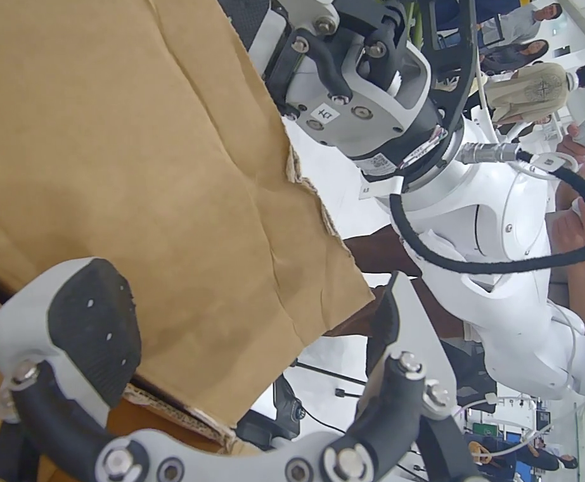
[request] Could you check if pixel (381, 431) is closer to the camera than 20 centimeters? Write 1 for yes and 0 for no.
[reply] 1
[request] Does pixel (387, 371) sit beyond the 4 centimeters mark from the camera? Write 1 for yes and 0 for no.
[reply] 1
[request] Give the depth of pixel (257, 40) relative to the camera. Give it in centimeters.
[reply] Around 15.1 centimeters
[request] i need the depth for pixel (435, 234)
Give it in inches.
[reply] Around 10.4 inches
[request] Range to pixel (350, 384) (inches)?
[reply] Around 74.6 inches
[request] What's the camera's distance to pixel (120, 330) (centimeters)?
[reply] Around 9.3 centimeters
